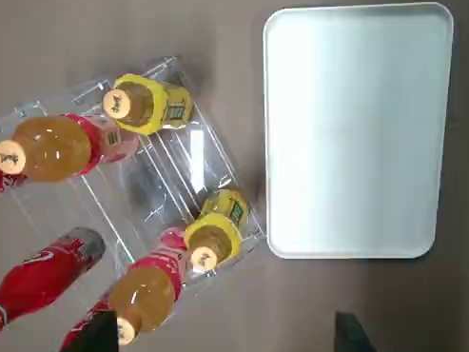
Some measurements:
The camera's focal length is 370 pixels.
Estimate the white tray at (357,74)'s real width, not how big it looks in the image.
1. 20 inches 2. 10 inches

2

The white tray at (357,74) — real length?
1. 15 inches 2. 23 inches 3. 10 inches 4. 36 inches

1

